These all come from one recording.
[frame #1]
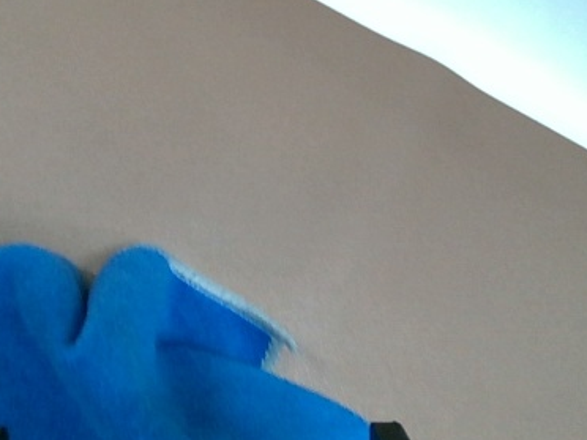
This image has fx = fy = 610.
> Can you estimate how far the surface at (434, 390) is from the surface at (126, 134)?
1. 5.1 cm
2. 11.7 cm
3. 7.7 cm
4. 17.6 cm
4.
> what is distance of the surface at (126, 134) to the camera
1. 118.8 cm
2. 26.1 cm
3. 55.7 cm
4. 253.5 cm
2.
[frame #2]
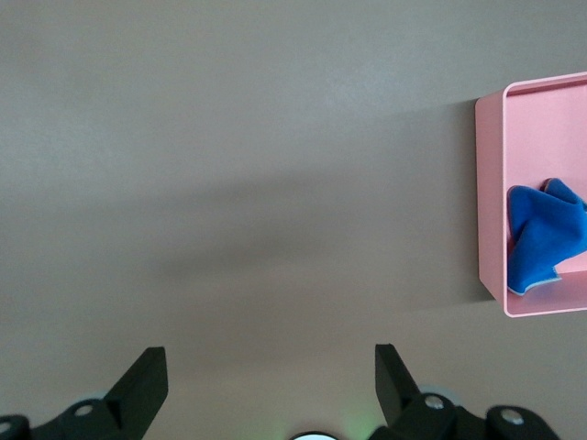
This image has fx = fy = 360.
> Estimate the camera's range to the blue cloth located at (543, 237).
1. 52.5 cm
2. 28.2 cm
1.
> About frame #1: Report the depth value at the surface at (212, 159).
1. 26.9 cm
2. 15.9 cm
1.
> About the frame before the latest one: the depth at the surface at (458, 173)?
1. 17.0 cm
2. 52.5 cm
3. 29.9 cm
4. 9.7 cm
3.
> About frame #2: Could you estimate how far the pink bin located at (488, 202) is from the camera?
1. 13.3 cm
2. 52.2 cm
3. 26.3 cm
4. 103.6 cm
2.
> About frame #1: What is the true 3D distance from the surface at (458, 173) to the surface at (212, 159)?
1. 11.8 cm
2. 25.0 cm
1.
